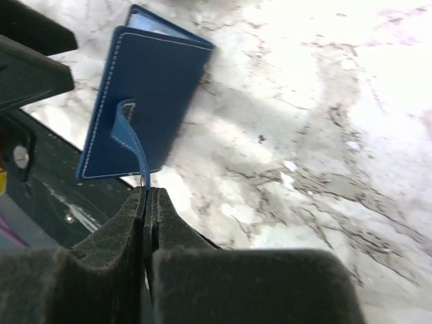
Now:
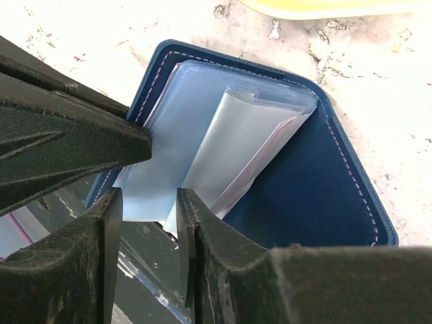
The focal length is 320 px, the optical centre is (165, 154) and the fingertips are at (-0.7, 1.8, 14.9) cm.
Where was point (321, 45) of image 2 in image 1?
[197, 15]
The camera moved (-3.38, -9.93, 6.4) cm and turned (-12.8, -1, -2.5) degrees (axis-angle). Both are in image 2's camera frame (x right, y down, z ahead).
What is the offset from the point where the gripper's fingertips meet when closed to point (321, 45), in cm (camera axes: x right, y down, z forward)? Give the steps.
Match in image 1: (197, 15)
Lens distortion: small
Without the rotation = (197, 15) rotated by (12.8, 1, 2.5) degrees = (216, -79)
Disparity in y = -79 − 45 = -124 px
Pixels from centre = -79 − 154 = -233 px
Depth = (focal length × move down − pixels from centre × move ahead) / disparity = (320 × (-9.93) − (-233) × 6.4) / (-124) = (-3177.6 − (-1491.2)) / (-124) = -1686.4 / (-124) = 13.6 cm
Right of the camera = (x − centre x) × depth / focal length = (321 − 165) × 13.6 / 320 = 6.6 cm
Down from the camera = (y − centre y) × depth / focal length = (45 − 154) × 13.6 / 320 = -4.6 cm
Offset = (right, down, depth) − fingertips = (6.6, -4.6, 13.6) − (-0.7, 1.8, 14.9) = (7.3, -6.4, -1.3) cm
Is that point where the fingertips would close? no
